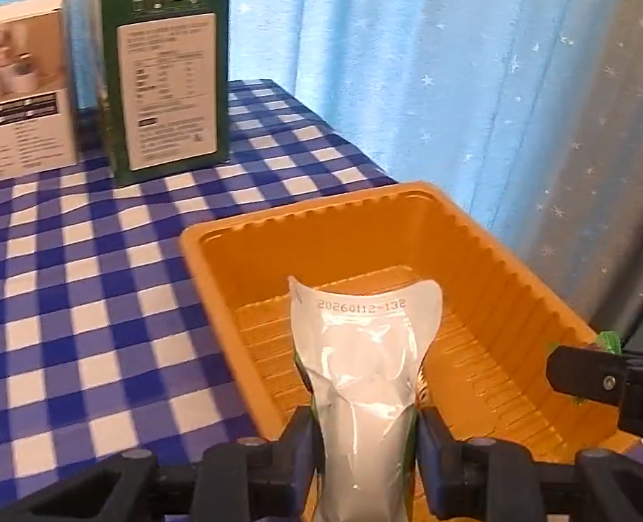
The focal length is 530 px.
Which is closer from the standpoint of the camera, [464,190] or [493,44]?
[493,44]

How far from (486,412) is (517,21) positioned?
0.756 meters

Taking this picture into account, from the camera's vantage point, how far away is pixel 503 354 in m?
0.362

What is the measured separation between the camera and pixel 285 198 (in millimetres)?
513

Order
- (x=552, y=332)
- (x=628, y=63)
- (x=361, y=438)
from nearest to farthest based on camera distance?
(x=361, y=438) → (x=552, y=332) → (x=628, y=63)

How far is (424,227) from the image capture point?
430mm

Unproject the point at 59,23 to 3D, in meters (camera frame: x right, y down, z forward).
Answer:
(-0.274, -0.246, 0.457)

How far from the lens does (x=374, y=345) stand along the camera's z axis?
150 millimetres

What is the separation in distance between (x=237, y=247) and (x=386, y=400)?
0.253m

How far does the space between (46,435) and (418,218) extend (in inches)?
12.90

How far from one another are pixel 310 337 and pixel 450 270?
27.7 centimetres

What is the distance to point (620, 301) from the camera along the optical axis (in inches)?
48.97

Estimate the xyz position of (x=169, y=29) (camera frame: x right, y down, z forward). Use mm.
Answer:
(-145, -216, 446)

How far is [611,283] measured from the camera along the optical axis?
3.981 ft

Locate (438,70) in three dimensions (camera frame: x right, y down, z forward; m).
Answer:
(0.198, -0.335, 0.866)

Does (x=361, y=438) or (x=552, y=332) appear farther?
(x=552, y=332)

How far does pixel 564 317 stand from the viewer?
0.318 m

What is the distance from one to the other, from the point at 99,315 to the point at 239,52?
0.537 metres

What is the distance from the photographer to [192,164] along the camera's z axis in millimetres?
543

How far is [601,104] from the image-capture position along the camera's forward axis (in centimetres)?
100.0

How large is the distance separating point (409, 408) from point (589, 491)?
0.066 meters

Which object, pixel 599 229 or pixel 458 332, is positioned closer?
pixel 458 332

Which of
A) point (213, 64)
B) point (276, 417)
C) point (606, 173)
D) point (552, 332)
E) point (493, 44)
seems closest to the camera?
point (276, 417)
